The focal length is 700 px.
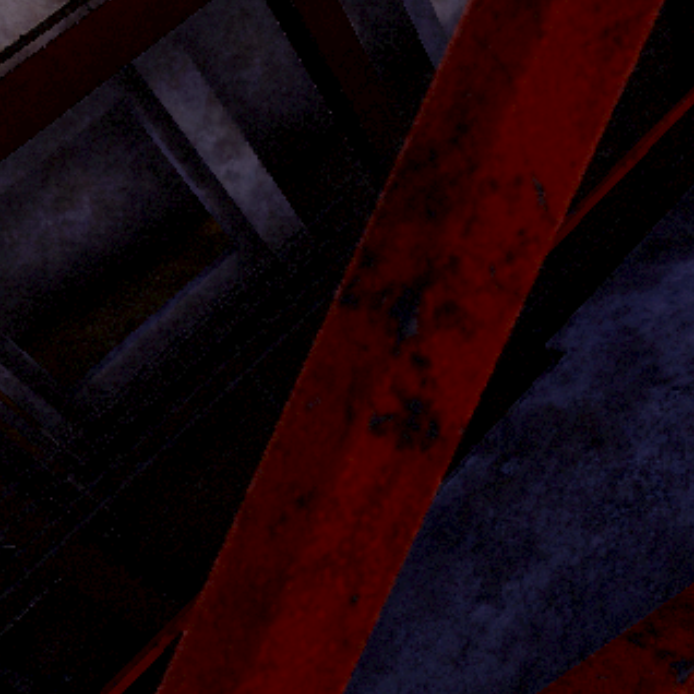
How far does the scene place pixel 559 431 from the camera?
2347mm

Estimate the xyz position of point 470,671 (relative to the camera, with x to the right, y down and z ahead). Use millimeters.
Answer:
(350, 919, 1881)

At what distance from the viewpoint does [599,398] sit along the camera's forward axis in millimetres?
2360

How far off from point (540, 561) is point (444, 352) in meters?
1.79

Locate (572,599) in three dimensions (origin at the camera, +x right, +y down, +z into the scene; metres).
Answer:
(0.64, 0.71, 1.87)

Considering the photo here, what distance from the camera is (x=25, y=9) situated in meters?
7.91

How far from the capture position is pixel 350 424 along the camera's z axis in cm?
42

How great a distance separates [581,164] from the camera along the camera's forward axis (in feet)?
1.50

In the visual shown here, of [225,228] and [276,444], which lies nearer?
[276,444]

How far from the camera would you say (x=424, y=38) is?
1078cm

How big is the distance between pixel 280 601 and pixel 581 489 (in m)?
1.90

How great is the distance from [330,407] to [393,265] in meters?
0.10

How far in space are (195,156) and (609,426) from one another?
7845mm

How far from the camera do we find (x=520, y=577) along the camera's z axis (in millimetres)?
2013

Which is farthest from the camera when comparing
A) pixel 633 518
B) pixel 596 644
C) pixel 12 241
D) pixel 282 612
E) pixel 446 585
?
pixel 12 241

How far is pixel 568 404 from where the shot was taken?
241 centimetres

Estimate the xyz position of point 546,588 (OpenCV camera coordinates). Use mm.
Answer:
(583, 705, 1941)

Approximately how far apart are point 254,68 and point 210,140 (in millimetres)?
4982

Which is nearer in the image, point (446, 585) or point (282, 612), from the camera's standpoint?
point (282, 612)

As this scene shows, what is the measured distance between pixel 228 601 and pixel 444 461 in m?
0.17

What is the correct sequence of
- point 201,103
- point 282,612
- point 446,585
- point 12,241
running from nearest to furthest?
point 282,612
point 446,585
point 201,103
point 12,241

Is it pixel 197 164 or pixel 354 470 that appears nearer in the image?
pixel 354 470

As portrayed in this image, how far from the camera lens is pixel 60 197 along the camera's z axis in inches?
480
